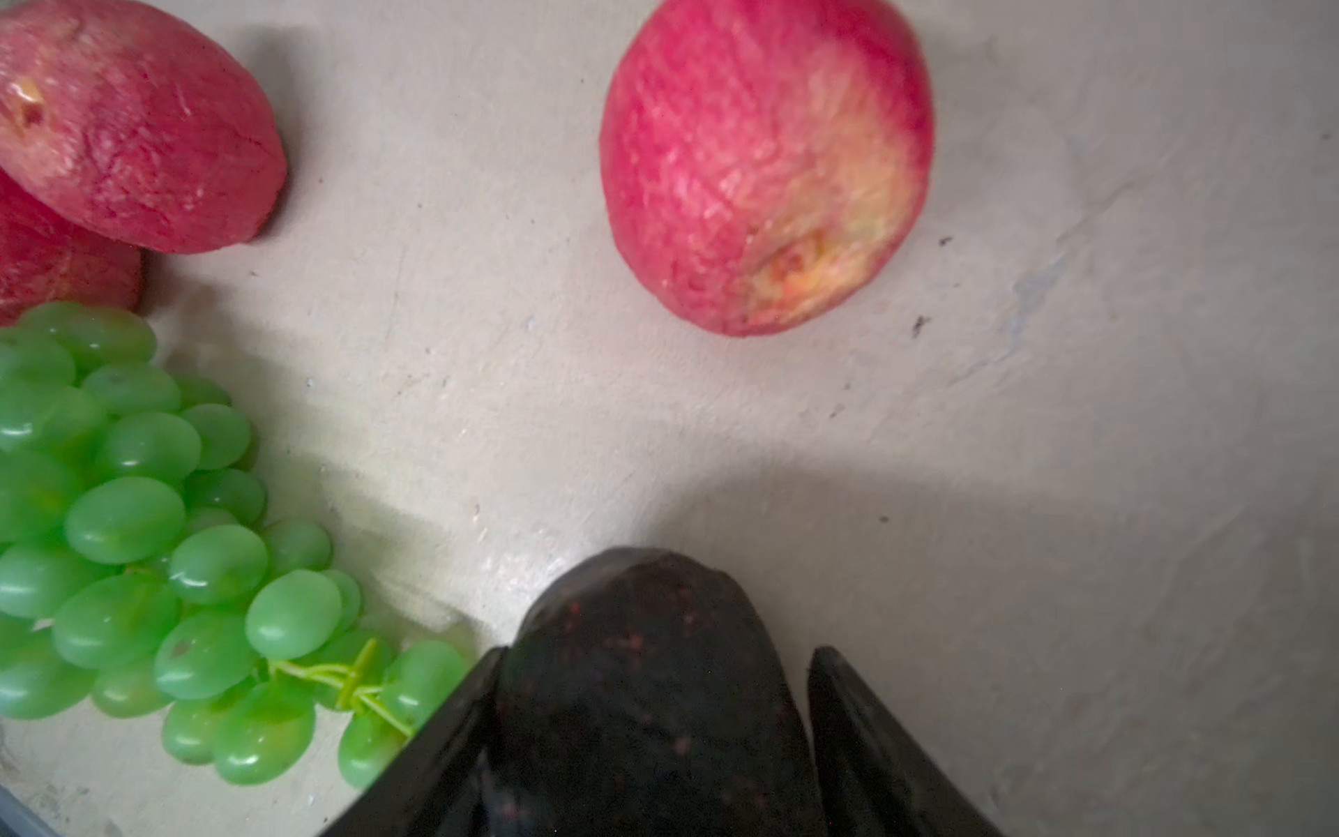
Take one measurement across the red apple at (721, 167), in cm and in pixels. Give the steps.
Real span ≈ 4.8 cm
Opposite edges: (601, 167), (929, 167)
Apparent span = 929 - 601 = 328 px
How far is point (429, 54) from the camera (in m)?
0.135
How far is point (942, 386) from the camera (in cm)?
10.0
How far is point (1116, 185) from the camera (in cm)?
9.3
